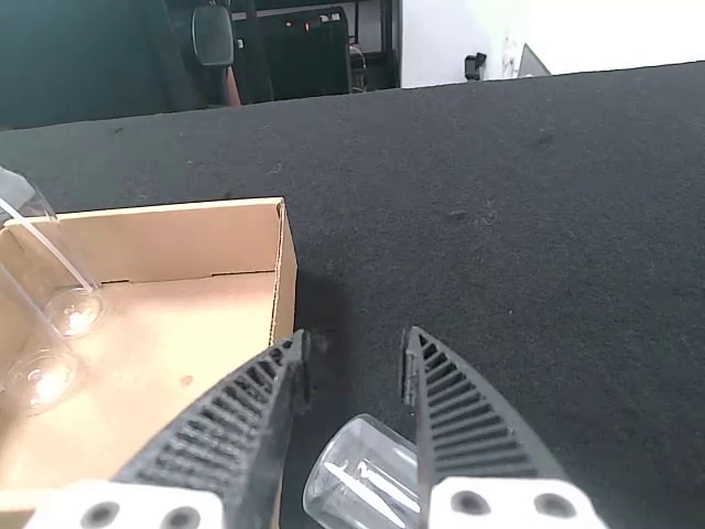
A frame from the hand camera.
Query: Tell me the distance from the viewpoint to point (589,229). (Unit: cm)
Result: 29.2 centimetres.
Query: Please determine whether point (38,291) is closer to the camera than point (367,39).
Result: Yes.
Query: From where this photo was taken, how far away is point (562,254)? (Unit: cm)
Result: 28.1 centimetres.
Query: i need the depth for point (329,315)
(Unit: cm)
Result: 26.7 centimetres.
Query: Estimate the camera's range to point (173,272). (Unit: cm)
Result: 29.1 centimetres.
